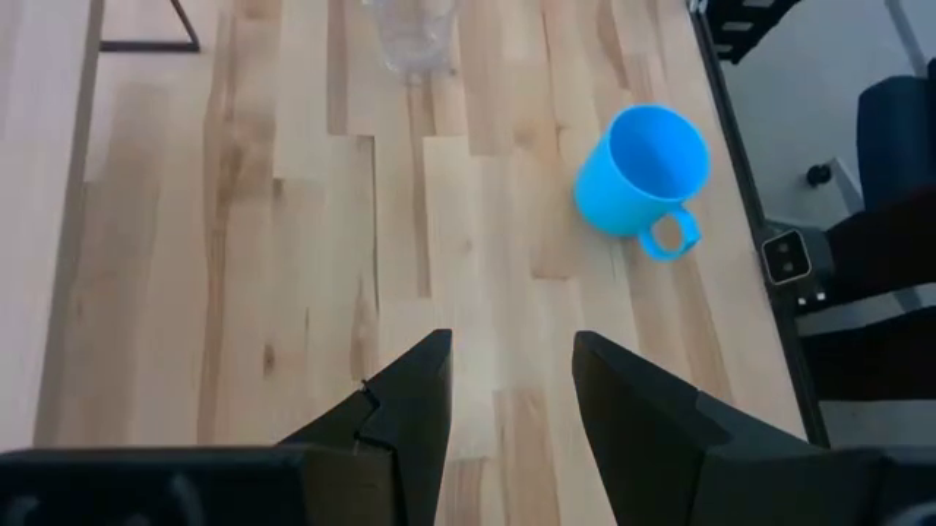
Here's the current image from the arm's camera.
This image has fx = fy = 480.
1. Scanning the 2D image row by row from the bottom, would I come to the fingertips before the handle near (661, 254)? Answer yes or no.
Yes.
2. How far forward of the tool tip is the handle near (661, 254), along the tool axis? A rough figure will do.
Approximately 29 cm.
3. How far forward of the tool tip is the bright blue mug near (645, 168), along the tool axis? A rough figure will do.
Approximately 34 cm.
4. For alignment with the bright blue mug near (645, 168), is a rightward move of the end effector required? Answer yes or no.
yes
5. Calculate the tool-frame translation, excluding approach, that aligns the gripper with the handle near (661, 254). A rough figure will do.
Move 15 cm right and 7 cm down.
